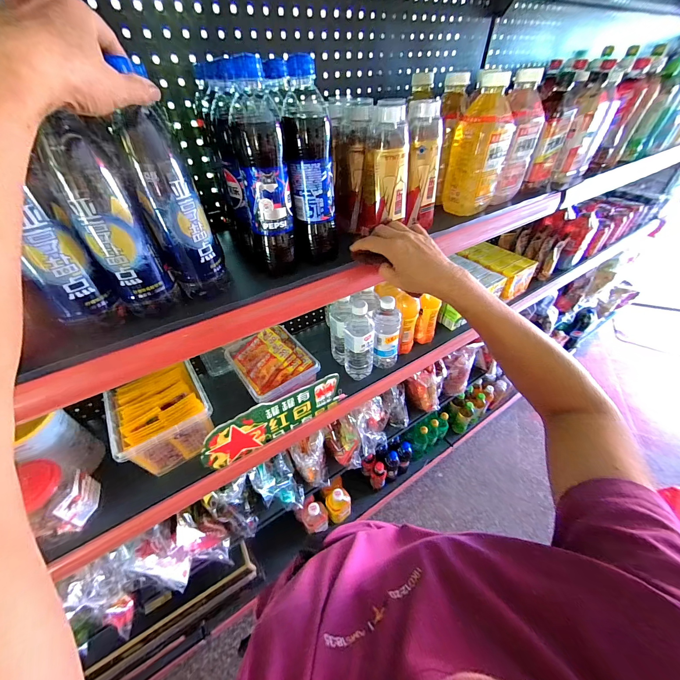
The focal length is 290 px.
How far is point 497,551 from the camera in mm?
254

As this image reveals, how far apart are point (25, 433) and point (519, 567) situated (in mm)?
718

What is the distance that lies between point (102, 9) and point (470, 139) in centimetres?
55.2

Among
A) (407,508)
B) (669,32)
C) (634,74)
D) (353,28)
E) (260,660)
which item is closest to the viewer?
(260,660)

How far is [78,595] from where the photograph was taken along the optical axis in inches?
23.54

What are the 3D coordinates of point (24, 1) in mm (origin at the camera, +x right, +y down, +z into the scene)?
(-201, -216, 183)

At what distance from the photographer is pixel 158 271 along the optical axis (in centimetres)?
33.7

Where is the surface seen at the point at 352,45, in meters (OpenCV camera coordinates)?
(0.022, -0.544, 0.529)

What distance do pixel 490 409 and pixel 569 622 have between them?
5.170ft

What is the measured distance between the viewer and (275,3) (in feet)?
1.453

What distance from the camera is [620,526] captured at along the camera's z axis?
220 mm

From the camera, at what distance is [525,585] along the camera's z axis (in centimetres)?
21.3

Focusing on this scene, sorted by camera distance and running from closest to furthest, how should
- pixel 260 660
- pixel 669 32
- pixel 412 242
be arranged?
1. pixel 260 660
2. pixel 412 242
3. pixel 669 32

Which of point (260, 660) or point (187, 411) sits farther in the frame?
point (187, 411)

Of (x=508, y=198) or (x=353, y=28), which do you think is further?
(x=508, y=198)

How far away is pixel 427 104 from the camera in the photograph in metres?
0.414

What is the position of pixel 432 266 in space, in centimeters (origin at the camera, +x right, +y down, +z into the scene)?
(12.1, -9.7, 37.6)

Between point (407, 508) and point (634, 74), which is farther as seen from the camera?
point (407, 508)

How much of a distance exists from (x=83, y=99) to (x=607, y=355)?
2.976 m

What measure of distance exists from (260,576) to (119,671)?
431mm

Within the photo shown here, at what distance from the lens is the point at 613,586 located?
18.6 cm

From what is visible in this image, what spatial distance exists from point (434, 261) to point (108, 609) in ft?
3.415

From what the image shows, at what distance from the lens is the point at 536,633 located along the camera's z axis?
189 millimetres
